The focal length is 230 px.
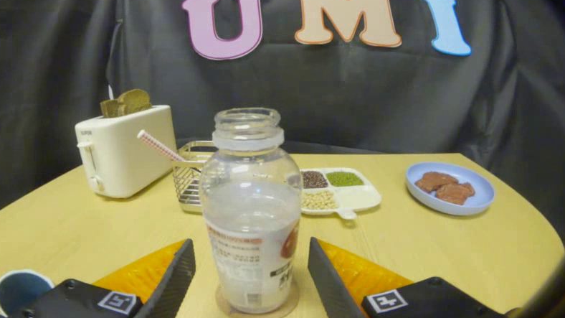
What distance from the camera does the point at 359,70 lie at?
619mm

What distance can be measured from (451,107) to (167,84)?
983 millimetres

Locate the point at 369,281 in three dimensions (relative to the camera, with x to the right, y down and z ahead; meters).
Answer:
(0.043, 0.067, 0.093)

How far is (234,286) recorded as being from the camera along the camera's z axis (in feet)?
0.46

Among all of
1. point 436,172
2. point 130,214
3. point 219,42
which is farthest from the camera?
point 219,42

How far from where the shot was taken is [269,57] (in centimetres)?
65.9

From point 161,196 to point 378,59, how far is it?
68.4 centimetres

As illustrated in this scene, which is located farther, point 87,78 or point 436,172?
point 87,78

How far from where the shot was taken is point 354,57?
60.9cm

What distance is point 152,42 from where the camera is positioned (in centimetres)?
71.3

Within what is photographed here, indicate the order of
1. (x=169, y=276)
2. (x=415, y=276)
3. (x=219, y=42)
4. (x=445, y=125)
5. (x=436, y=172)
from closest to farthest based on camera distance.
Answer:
(x=169, y=276), (x=415, y=276), (x=436, y=172), (x=445, y=125), (x=219, y=42)

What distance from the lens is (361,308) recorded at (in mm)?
72

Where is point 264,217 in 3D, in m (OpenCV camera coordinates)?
(-0.008, 0.034, 0.114)

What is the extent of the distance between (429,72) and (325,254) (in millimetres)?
716

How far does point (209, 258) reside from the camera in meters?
0.23

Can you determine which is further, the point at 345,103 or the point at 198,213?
the point at 345,103

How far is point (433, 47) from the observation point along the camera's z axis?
54.0 centimetres

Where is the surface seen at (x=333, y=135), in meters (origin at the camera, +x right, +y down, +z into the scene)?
(0.157, -0.081, 0.701)

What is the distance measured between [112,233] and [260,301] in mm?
253

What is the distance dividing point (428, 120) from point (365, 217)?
50.8cm

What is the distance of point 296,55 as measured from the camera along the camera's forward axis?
641 mm

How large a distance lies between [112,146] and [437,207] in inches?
20.58

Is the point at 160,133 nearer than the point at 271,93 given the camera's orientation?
Yes
